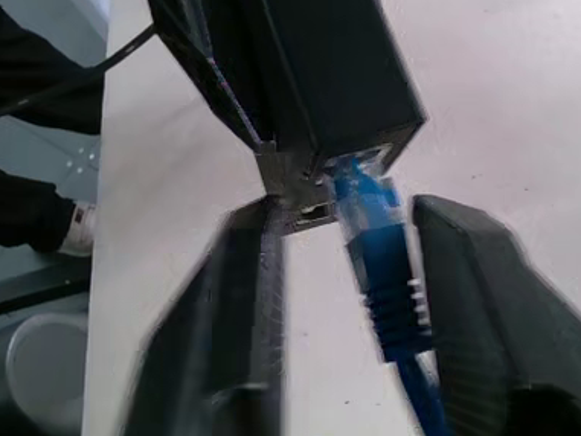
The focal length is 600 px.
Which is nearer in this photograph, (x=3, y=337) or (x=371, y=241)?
(x=371, y=241)

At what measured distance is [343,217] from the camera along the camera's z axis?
0.312 ft

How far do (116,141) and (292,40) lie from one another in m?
0.230

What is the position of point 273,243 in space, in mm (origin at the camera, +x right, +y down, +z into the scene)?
(-2, 3, 85)

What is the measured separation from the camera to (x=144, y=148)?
298mm

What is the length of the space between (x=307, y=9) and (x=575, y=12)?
0.221 m

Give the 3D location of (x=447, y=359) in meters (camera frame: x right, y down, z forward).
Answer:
(0.019, 0.017, 0.075)

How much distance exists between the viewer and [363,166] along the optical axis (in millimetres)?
98

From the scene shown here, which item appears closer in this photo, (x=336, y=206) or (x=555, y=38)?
(x=336, y=206)

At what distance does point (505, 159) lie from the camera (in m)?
0.245

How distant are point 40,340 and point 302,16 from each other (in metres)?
0.392

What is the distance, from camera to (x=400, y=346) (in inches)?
3.65

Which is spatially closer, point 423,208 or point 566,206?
point 423,208

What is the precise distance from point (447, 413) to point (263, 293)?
0.028 metres

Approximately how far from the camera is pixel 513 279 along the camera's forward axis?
0.073 metres

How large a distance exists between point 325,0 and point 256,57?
0.016m

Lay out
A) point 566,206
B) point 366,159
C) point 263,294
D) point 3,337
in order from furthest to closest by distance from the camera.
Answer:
1. point 3,337
2. point 566,206
3. point 366,159
4. point 263,294

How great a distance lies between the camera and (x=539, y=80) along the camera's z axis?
0.257 m

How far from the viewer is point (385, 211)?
93mm

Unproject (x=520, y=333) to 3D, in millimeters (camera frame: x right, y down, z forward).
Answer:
(25, 13, 66)

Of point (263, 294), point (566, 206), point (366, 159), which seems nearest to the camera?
point (263, 294)

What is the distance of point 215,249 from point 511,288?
0.039 m

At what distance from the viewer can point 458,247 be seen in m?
0.078
